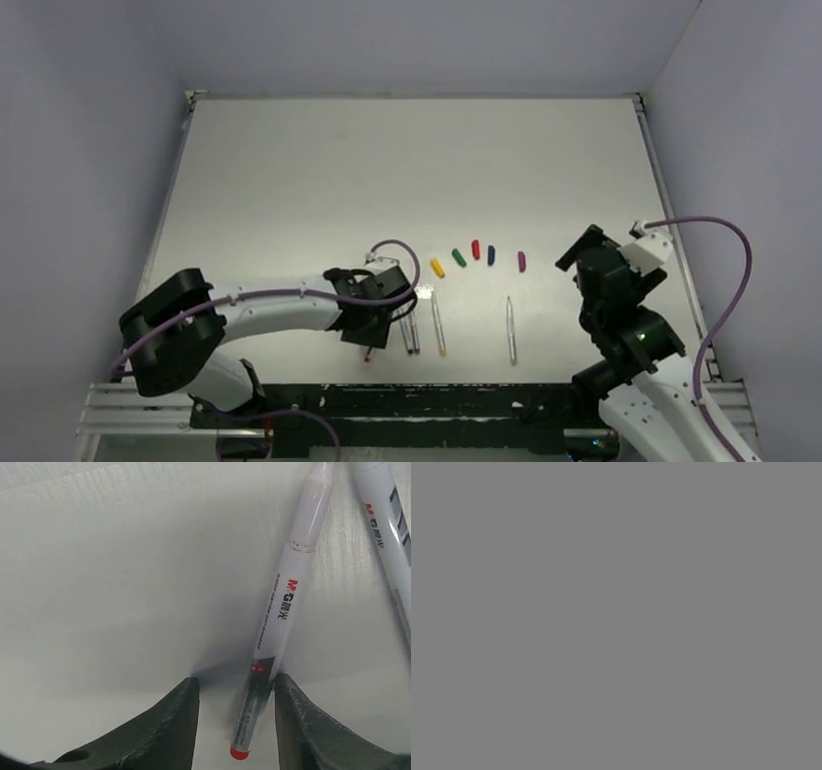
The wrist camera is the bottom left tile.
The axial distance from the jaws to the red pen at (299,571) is 13 mm.
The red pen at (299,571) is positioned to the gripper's right.
